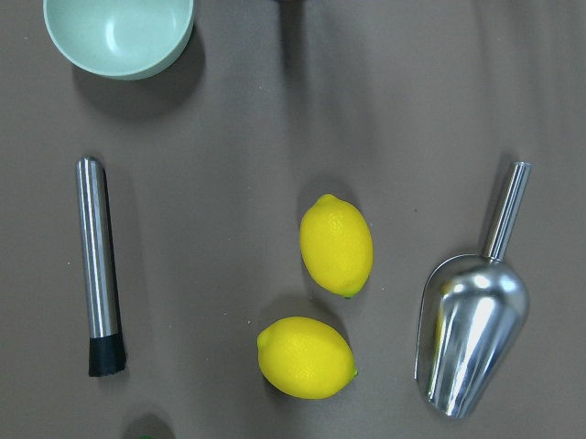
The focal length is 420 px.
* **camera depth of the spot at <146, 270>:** 417 millimetres
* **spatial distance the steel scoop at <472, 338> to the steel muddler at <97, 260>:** 354 millimetres
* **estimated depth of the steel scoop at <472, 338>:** 383 millimetres
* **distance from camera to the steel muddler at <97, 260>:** 400 millimetres
